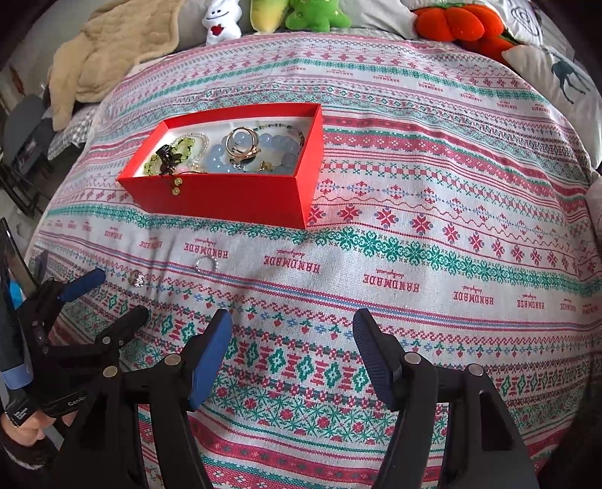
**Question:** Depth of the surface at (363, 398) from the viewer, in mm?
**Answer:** 118 mm.

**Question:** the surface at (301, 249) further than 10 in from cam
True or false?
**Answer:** False.

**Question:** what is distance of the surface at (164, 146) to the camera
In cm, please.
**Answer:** 17.7 cm.

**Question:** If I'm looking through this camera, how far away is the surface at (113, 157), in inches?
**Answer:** 10.5 in.

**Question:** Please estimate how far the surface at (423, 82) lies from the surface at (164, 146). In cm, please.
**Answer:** 36.1 cm.

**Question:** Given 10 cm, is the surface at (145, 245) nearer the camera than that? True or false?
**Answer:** False.

